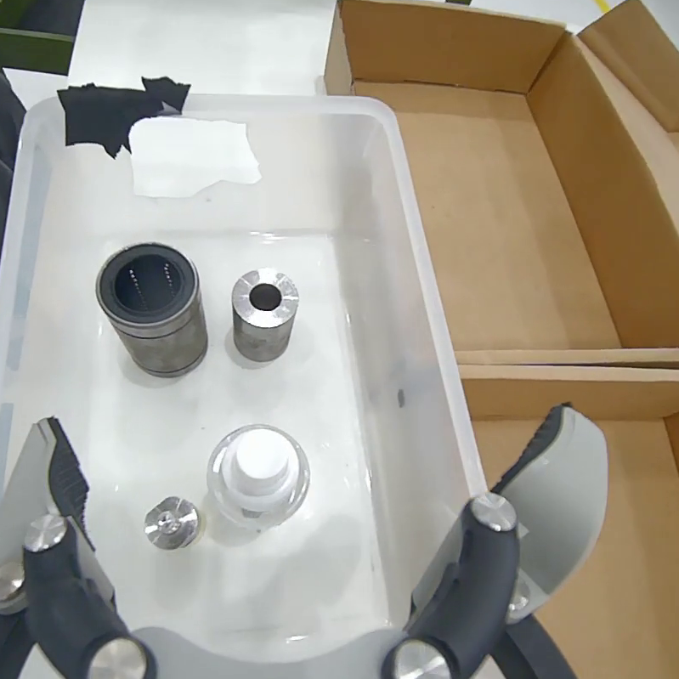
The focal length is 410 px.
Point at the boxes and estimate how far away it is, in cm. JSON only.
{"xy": [506, 215], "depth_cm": 33.3}
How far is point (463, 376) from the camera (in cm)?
20.7
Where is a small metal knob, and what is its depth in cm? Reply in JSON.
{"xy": [172, 523], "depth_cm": 19.0}
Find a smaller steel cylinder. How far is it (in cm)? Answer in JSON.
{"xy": [265, 314], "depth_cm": 23.0}
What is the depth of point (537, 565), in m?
0.084
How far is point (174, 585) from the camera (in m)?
0.230
